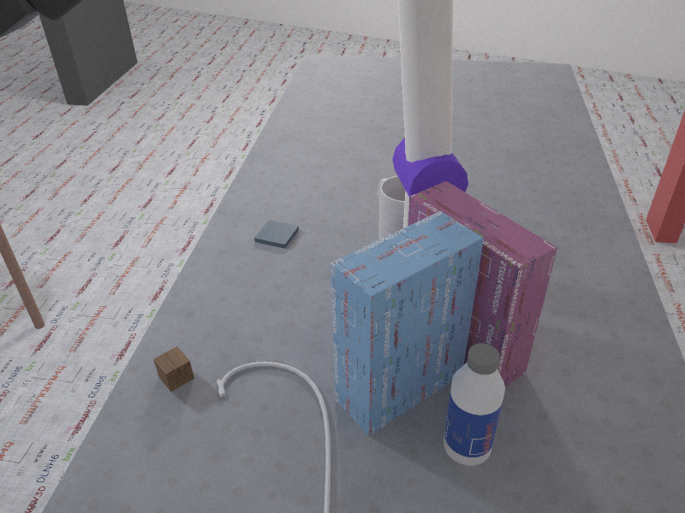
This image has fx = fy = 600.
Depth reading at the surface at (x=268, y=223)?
About 1.02 m.
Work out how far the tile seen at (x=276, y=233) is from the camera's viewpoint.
The camera is 1.00 m from the tile seen at (x=276, y=233).
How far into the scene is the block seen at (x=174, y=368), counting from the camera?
Somewhere near 0.74 m.
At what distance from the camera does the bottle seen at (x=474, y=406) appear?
0.60 m, roughly.
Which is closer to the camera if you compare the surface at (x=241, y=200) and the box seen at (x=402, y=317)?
The nearer one is the box seen at (x=402, y=317).
